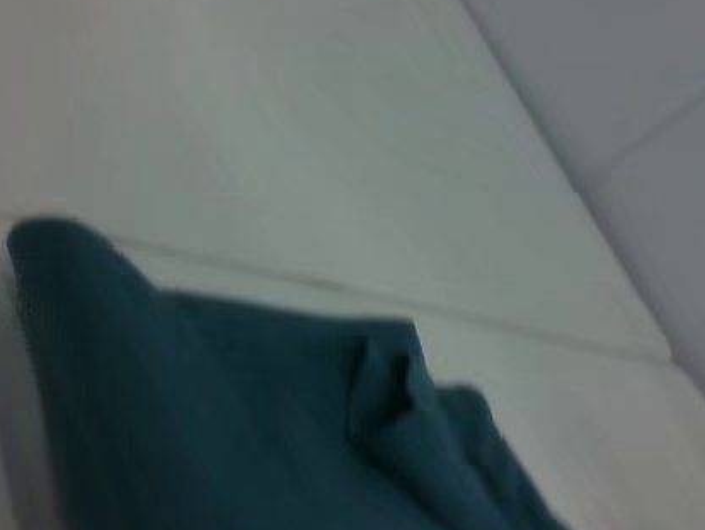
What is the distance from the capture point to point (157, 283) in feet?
1.447

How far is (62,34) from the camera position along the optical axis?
508 millimetres

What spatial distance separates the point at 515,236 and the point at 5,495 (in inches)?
21.65

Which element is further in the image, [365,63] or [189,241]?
[365,63]

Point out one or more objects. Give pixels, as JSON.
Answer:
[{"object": "blue shirt", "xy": [302, 513]}]

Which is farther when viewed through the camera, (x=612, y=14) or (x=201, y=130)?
(x=612, y=14)

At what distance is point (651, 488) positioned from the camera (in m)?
0.699

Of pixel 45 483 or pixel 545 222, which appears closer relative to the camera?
pixel 45 483

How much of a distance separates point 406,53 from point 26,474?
62.6 centimetres

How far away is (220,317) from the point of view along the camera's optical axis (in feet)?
1.475

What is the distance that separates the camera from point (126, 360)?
1.096 feet

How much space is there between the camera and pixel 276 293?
0.506 meters

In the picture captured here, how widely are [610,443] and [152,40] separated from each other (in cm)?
39.0

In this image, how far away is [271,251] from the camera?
52.8 cm

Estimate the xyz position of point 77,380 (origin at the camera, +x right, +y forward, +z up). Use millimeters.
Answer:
(-89, 330, -38)

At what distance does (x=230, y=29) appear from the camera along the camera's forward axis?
0.657 m

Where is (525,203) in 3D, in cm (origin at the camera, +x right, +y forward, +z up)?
(14.2, 87.3, 5.1)

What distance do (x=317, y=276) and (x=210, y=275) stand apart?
0.086 m
